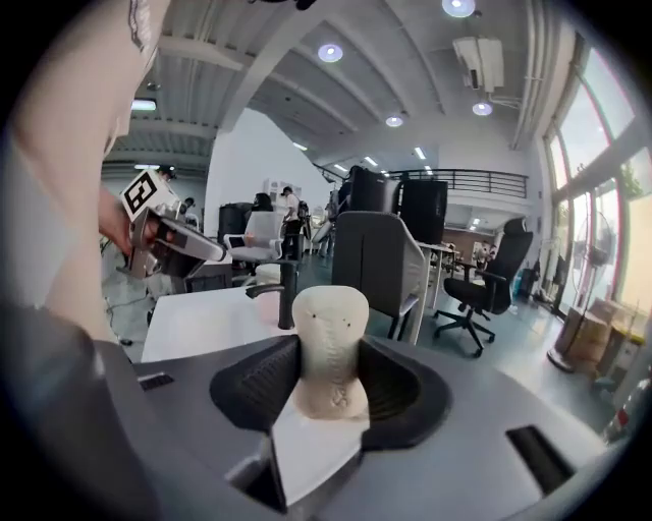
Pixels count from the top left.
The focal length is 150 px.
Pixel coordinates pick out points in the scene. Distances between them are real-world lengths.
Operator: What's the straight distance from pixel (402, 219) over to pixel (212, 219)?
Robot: about 2.77 m
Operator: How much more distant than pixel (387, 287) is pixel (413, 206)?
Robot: about 0.46 m
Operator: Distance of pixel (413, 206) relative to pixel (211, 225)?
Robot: about 2.84 m
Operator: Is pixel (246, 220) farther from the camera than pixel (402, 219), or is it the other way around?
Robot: pixel (246, 220)
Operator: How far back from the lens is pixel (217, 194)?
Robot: about 2.17 m
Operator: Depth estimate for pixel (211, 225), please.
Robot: about 2.18 m
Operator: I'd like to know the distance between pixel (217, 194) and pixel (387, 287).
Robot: about 2.93 m
